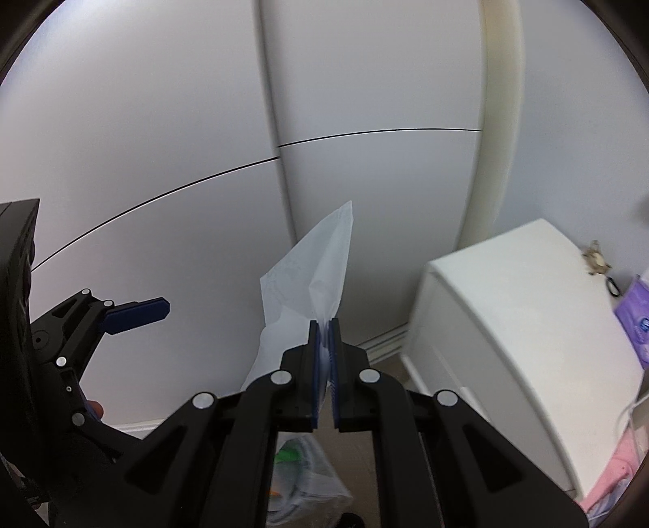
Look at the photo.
**How far is the surface at (192, 281) from me, looking through this camera?
(a) 6 in (b) 12 in**
b

**Where along the depth axis is the surface at (345, 451), counting from the camera?
(a) 59 in (b) 94 in (c) 36 in (d) 23 in**
d

**Depth estimate for the surface at (428, 264), please.
(a) 12 in (b) 7 in (c) 21 in**
a

**What's the z-distance of the surface at (460, 306) from the camera?
(a) 10 in (b) 7 in (c) 5 in (d) 4 in**
a

**Does the camera see the surface at (381, 324) from a shorter distance than the surface at (412, 226)?
(a) Yes (b) No**
b

**For this image, determine the depth of the surface at (256, 233).
(a) 12 in (b) 26 in**
a

